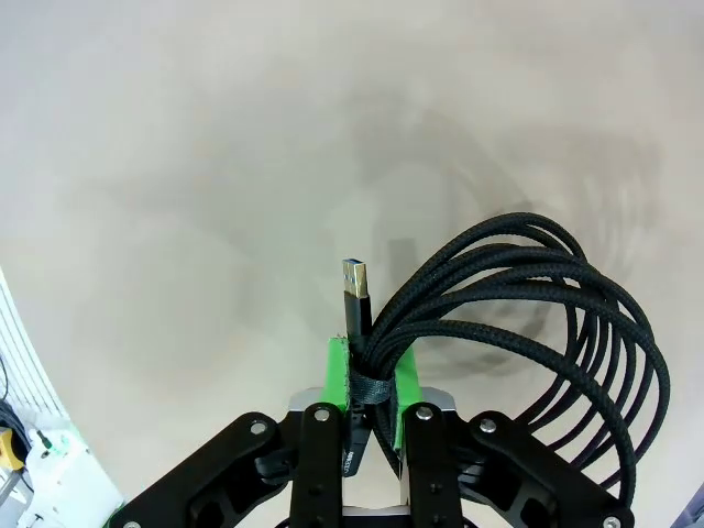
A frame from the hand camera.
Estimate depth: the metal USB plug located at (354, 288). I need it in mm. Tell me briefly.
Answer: In camera coordinates, the metal USB plug located at (354, 288) has a depth of 138mm.
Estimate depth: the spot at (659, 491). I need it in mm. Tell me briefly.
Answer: In camera coordinates, the spot at (659, 491) has a depth of 243mm.
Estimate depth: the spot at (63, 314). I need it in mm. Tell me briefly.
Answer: In camera coordinates, the spot at (63, 314) has a depth of 219mm.
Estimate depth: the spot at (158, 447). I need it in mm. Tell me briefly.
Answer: In camera coordinates, the spot at (158, 447) has a depth of 258mm.
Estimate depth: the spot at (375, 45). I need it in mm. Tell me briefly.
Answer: In camera coordinates, the spot at (375, 45) has a depth of 148mm.
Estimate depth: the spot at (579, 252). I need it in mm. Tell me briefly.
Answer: In camera coordinates, the spot at (579, 252) has a depth of 149mm.
